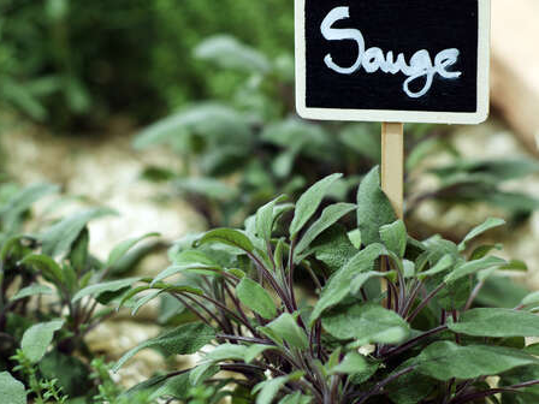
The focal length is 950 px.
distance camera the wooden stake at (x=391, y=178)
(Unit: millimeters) 485
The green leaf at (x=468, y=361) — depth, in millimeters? 421
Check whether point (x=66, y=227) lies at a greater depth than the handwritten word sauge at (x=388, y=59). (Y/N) Y
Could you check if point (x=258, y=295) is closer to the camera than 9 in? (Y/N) N
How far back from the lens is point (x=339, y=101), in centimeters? 48.4
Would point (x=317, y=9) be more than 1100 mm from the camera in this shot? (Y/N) N
